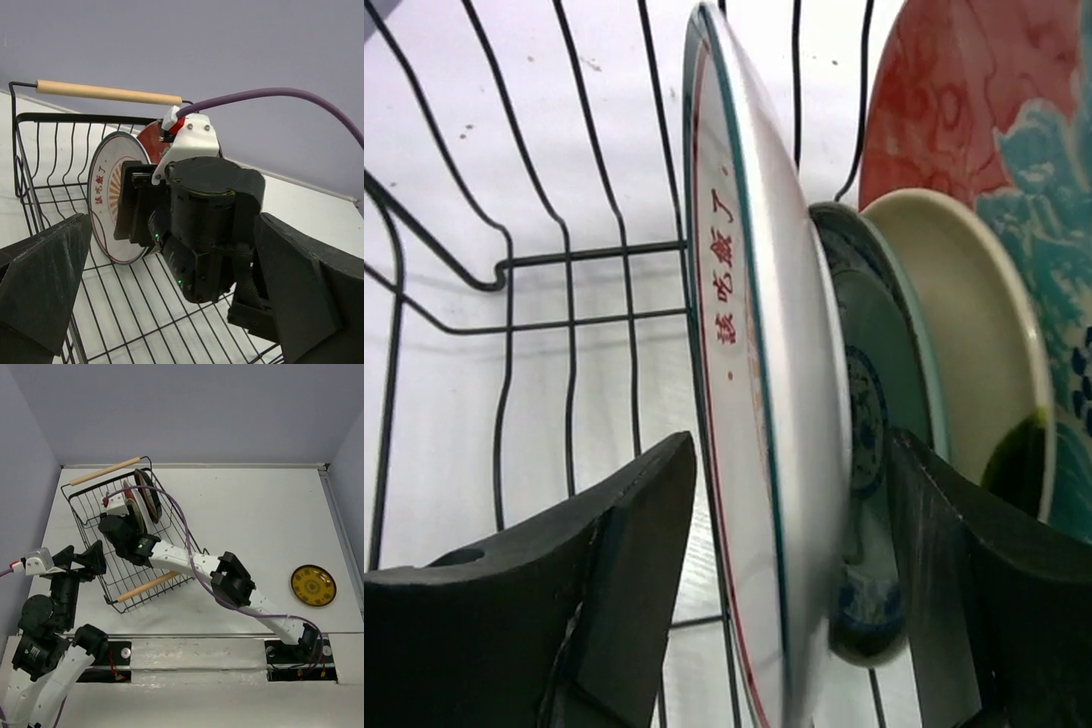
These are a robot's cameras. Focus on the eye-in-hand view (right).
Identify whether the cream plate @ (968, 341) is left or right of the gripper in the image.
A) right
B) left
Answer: A) right
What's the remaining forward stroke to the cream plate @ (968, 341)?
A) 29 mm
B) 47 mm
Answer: A) 29 mm
